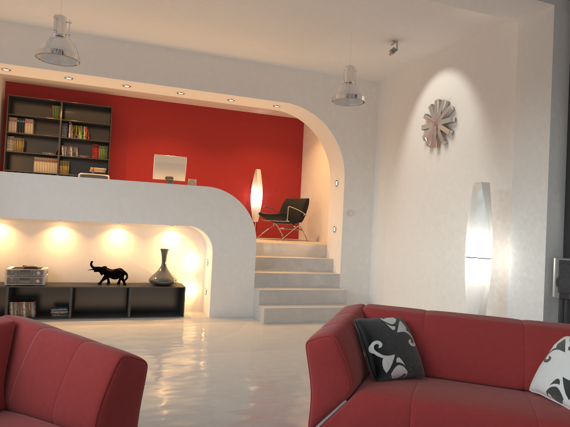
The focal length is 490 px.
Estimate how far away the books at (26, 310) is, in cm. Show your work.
Edges: (26, 301), (25, 317)
Physical span: about 19.1 cm
Span in the image = sqrt((26 - 25)^2 + (317 - 301)^2) = 16 px
Depth = focal length * physical span / span in the image = 490 * 19.1 / 16 = 584.9 cm
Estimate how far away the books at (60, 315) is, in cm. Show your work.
Edges: (51, 315), (68, 315)
Physical span: about 21.1 cm
Span in the image = 68 - 51 = 17 px
Depth = focal length * physical span / span in the image = 490 * 21.1 / 17 = 608.2 cm
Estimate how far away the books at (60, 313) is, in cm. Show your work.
Edges: (51, 313), (68, 313)
Physical span: about 20.8 cm
Span in the image = 68 - 51 = 17 px
Depth = focal length * physical span / span in the image = 490 * 20.8 / 17 = 599.5 cm
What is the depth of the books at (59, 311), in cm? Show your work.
Edges: (50, 311), (68, 310)
Physical span: about 21.8 cm
Span in the image = sqrt((68 - 50)^2 + (311 - 310)^2) = 18 px
Depth = focal length * physical span / span in the image = 490 * 21.8 / 18 = 593.4 cm
